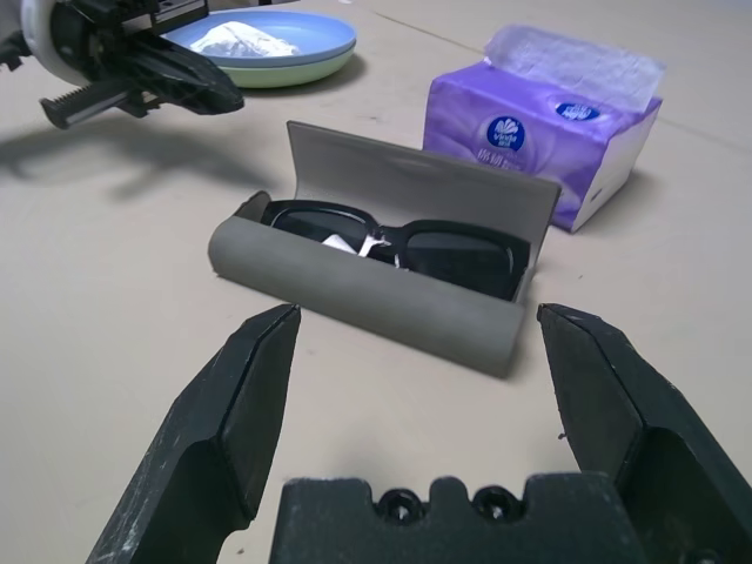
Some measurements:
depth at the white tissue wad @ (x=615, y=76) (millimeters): 269
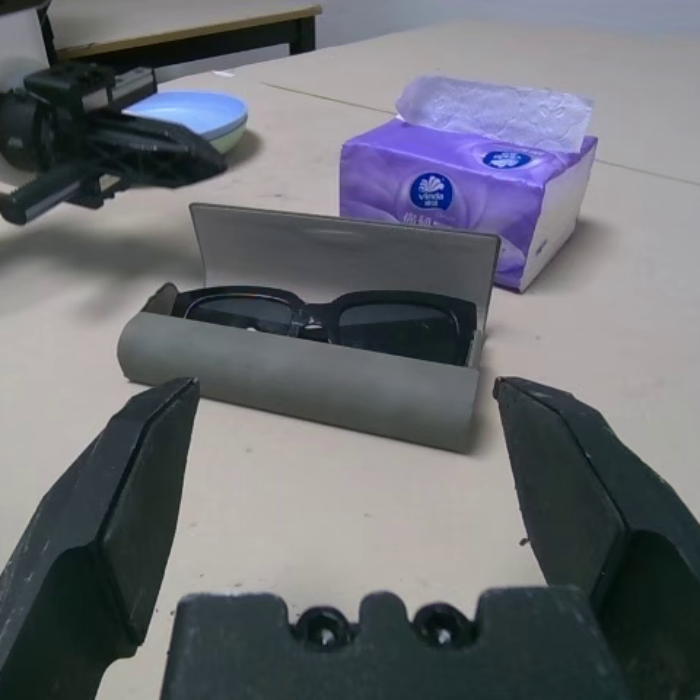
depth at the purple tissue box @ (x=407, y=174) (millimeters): 317
